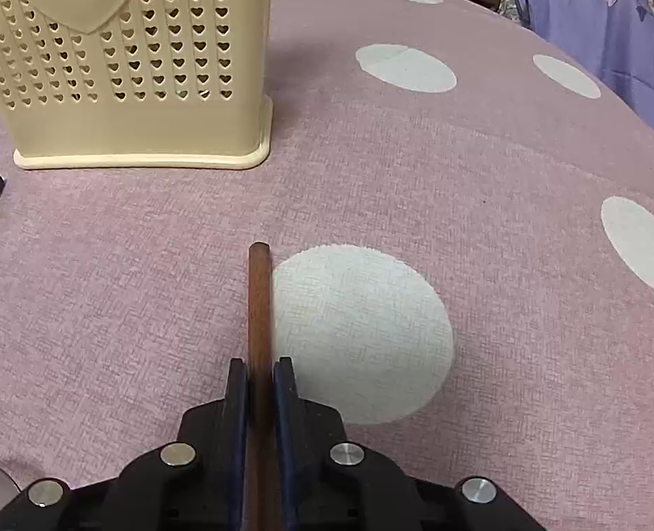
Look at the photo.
From the lens, the cream perforated utensil holder at (x=118, y=23) is about 12.2 centimetres away.
Checking the single brown chopstick at (x=259, y=294) against the spot at pixel (x=43, y=440), the one with less depth is the spot at pixel (x=43, y=440).
Of the two, the spot at pixel (x=361, y=174) and the spot at pixel (x=427, y=515), the one nearest the camera is the spot at pixel (x=427, y=515).
Between the spot at pixel (x=579, y=353) and the spot at pixel (x=346, y=50), the one closer to the camera is the spot at pixel (x=579, y=353).
The spot at pixel (x=290, y=207) sits 17.4 centimetres from the camera.
